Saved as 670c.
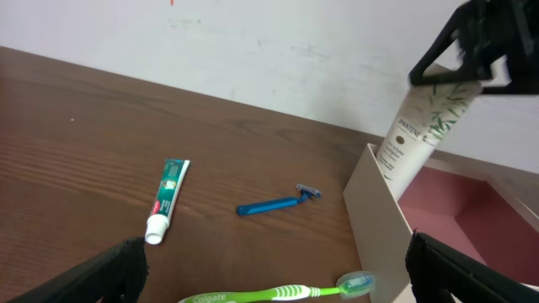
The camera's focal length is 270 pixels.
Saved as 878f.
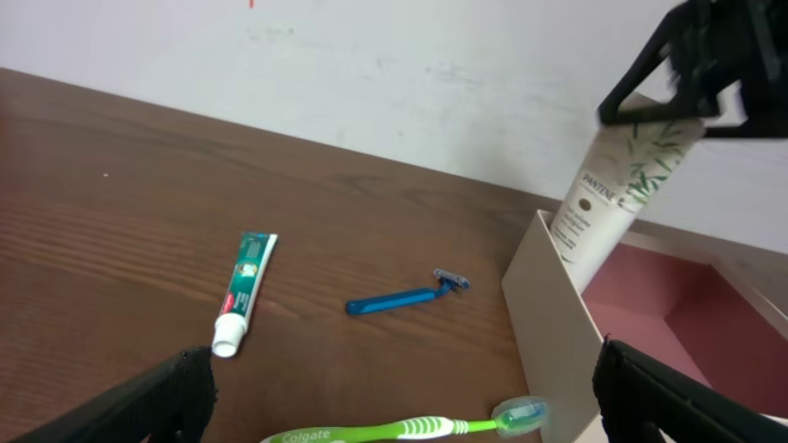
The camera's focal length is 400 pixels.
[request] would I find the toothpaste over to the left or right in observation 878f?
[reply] left
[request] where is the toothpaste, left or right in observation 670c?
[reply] left
